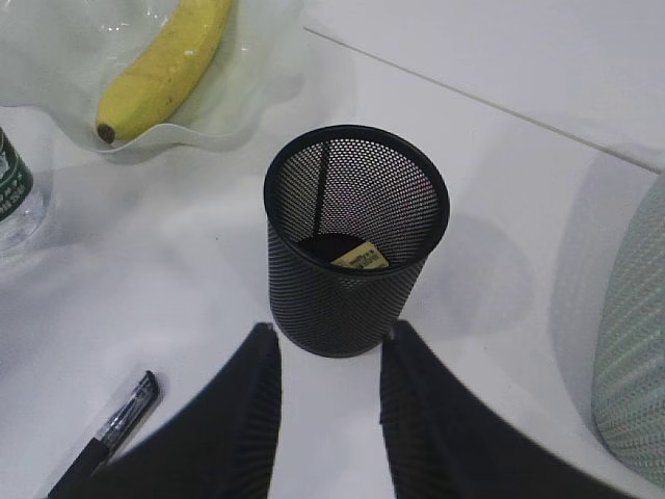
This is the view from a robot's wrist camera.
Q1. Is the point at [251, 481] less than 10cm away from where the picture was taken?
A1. Yes.

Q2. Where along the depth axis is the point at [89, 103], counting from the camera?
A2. 37.4cm.

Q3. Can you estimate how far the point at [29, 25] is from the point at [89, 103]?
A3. 6.3cm.

